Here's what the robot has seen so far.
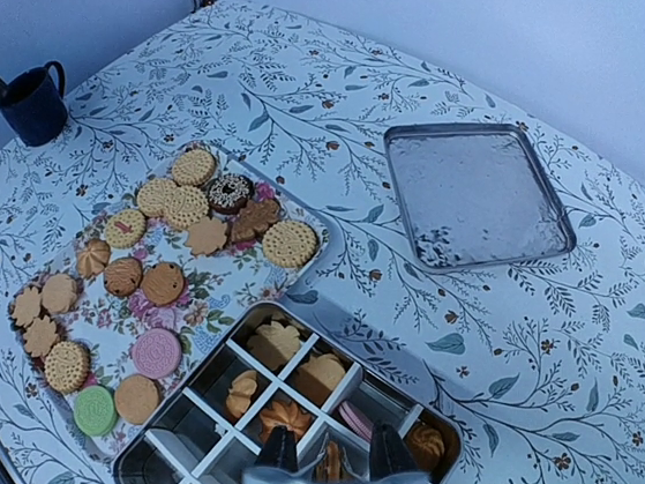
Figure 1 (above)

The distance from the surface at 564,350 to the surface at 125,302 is 40.9 cm.
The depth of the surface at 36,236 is 37.9 cm.
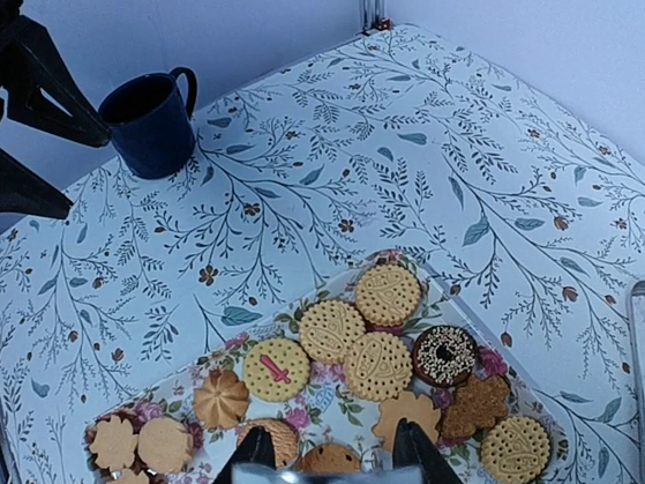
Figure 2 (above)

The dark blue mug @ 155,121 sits 34.1 cm from the camera.
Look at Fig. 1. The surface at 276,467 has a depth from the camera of 7.3 cm.
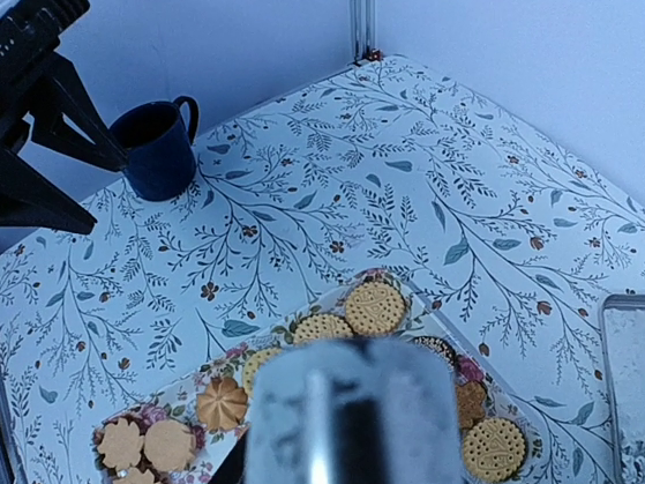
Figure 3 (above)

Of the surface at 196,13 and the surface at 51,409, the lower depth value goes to the surface at 51,409.
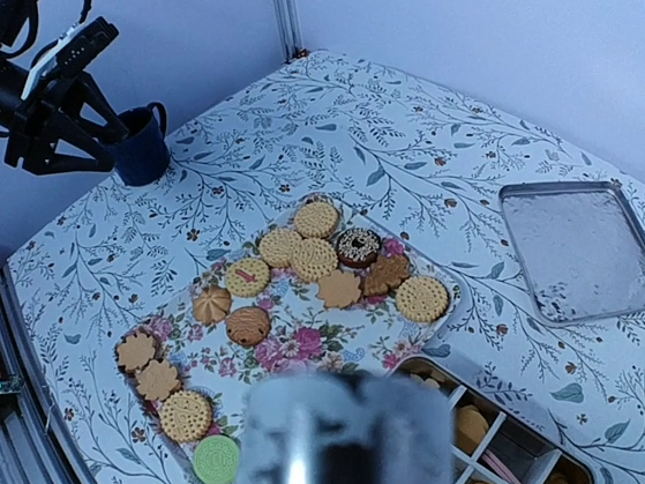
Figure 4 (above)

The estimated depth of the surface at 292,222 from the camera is 44.3 cm.
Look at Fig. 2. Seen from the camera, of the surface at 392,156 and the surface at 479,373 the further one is the surface at 392,156.
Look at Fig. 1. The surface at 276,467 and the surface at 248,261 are 28.9 cm apart.
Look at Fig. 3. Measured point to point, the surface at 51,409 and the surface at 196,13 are 49.5 cm apart.
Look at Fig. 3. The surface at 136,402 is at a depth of 28.7 cm.
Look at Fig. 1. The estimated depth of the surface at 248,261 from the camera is 35.5 cm.
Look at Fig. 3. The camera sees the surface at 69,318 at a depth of 34.0 cm.
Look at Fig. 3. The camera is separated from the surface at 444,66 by 55.1 cm.
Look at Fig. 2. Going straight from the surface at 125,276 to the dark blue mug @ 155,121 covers 14.8 cm.
